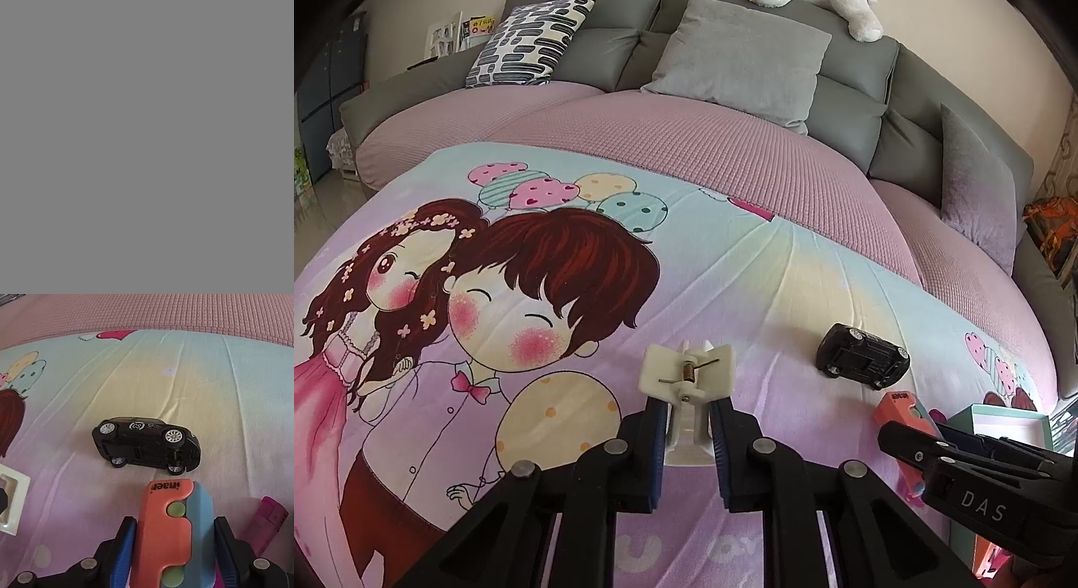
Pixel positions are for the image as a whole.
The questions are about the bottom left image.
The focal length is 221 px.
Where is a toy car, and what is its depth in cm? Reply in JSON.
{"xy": [147, 443], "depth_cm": 13.2}
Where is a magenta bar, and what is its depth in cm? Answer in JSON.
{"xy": [270, 516], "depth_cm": 12.2}
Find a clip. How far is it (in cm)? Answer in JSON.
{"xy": [14, 498], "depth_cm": 13.4}
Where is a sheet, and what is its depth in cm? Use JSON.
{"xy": [240, 409], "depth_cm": 16.3}
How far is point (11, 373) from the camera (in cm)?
23.6
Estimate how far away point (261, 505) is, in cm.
12.8
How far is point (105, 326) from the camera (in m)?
0.276
